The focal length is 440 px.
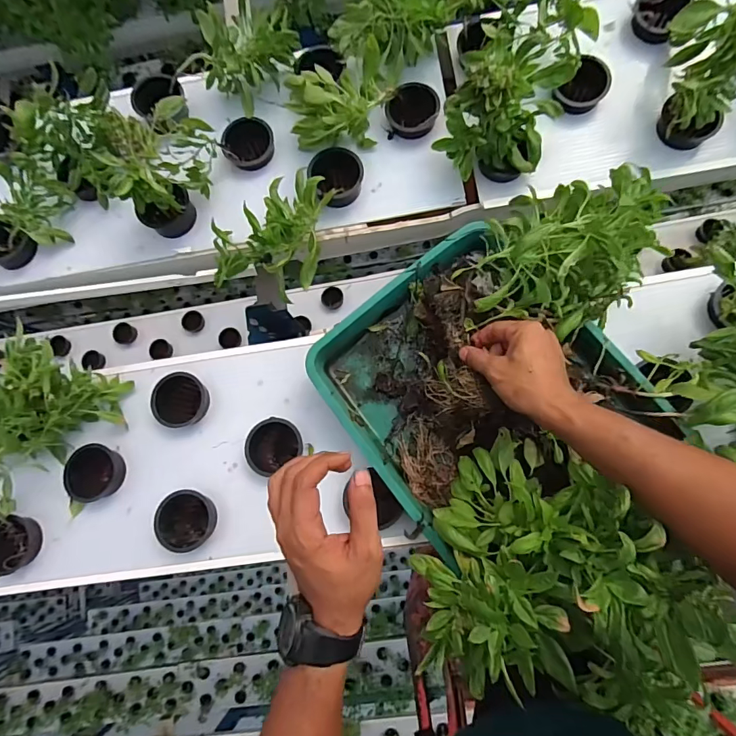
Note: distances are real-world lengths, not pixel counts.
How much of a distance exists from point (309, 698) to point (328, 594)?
76 millimetres

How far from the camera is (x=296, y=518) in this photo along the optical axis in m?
0.326

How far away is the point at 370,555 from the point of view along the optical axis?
0.331m

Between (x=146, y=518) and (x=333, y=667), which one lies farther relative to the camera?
(x=146, y=518)

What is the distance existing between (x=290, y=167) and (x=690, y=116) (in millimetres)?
532

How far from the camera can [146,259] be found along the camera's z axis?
67.2 cm

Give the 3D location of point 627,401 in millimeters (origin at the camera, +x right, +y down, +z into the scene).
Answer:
(310, 42, 509)

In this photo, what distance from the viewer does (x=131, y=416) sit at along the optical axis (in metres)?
0.627

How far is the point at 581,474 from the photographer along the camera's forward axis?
460 mm

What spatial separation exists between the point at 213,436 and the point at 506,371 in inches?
16.27

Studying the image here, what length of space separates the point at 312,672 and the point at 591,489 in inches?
11.73

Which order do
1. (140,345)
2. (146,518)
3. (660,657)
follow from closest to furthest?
(660,657) → (146,518) → (140,345)

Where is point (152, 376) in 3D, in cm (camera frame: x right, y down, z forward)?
(-30.6, 1.4, 63.6)

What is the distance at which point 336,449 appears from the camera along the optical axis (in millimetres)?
610

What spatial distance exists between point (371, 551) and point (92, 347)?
1520mm

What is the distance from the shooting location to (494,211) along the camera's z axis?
609 millimetres

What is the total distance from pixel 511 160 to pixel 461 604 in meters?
0.537

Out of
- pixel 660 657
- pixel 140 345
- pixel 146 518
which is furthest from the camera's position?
pixel 140 345

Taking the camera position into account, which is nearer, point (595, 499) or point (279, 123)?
point (595, 499)

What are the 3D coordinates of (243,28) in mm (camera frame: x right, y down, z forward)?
(-171, -467, 638)

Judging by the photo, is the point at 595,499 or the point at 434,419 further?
the point at 434,419

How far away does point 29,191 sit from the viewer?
2.130 feet

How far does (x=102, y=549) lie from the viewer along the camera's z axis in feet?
1.983
